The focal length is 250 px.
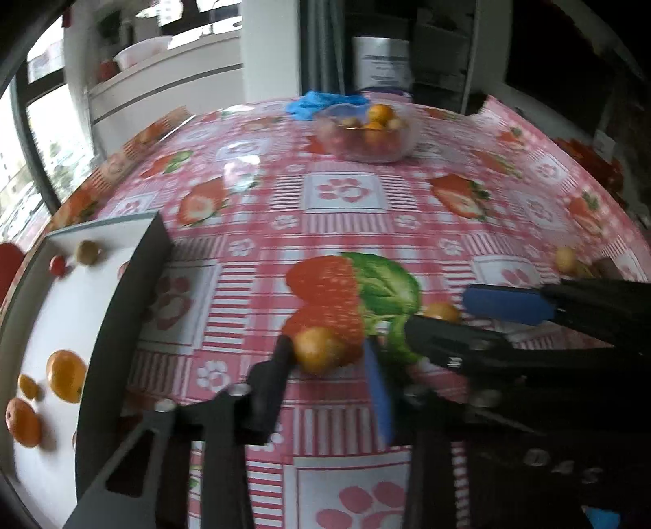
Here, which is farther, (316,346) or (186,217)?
(186,217)

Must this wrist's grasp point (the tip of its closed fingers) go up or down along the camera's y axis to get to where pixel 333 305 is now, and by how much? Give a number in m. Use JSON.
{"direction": "up", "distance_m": 0.019}

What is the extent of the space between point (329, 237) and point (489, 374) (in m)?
0.144

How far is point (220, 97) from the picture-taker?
39.45 inches

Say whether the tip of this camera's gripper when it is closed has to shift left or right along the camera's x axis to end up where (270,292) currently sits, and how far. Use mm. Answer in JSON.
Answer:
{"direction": "left", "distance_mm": 35}

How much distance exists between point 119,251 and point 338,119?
0.295 m

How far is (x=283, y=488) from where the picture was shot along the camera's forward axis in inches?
3.27

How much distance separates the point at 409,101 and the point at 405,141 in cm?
114.3

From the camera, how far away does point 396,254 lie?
0.170 meters

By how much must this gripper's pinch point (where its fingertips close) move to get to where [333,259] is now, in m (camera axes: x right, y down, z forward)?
(0.004, -0.048, 0.038)

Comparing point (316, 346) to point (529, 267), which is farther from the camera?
point (529, 267)

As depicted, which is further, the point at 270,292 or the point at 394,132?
the point at 394,132

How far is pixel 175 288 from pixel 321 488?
0.152 m

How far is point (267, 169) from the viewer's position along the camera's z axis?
252 millimetres

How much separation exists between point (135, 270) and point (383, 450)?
0.579 feet

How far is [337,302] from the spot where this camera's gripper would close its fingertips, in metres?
0.027

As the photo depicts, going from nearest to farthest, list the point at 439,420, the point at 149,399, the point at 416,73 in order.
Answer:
1. the point at 439,420
2. the point at 149,399
3. the point at 416,73

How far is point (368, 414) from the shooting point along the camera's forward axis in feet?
0.350

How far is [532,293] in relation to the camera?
95mm

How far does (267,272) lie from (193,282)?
5.4 centimetres

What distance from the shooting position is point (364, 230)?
18.7cm

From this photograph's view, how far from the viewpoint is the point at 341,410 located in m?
0.109

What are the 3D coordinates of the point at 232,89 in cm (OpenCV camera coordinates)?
(-50.6, -99.7, 97.7)

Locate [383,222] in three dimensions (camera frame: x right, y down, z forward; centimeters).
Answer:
(4.4, -4.5, 19.3)

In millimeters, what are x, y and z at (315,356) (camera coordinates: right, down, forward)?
(-6, 34, 107)

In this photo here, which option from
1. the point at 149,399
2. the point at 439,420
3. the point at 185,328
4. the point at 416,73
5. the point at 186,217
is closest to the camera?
the point at 439,420

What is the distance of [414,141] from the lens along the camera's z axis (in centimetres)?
24.7
